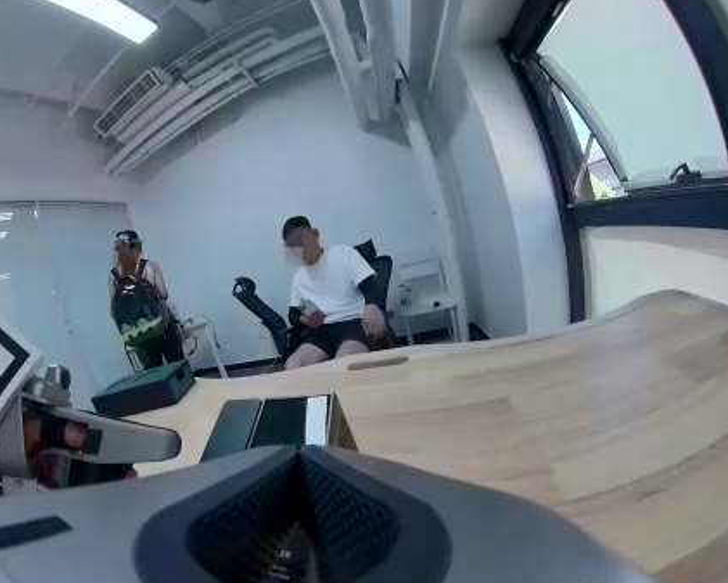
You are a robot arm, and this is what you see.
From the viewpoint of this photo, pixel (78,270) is 157 cm away.
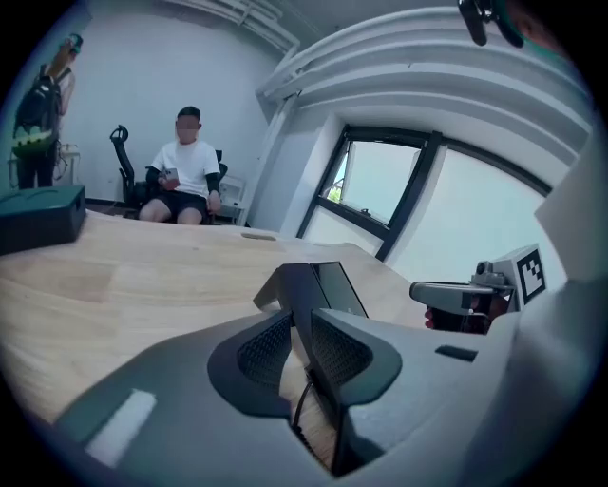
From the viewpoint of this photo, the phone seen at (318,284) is 17 cm away.
